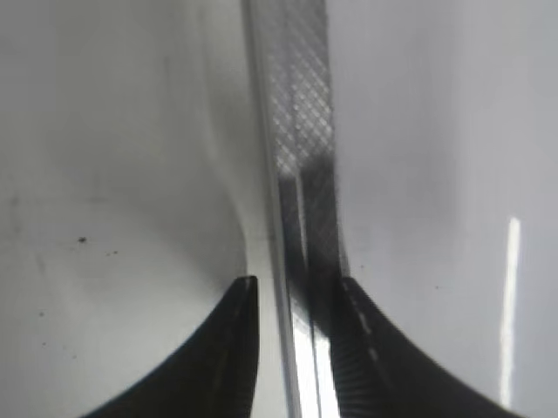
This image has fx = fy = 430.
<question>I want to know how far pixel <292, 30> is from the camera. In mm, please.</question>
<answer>101 millimeters</answer>
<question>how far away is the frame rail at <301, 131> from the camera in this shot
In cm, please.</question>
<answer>10.7 centimeters</answer>
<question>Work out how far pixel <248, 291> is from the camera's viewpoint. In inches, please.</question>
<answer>4.1 inches</answer>
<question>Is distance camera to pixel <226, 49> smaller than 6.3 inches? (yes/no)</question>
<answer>yes</answer>
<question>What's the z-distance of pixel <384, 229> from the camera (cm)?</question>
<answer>11.9 centimeters</answer>
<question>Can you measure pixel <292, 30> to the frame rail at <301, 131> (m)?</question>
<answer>0.024 meters</answer>
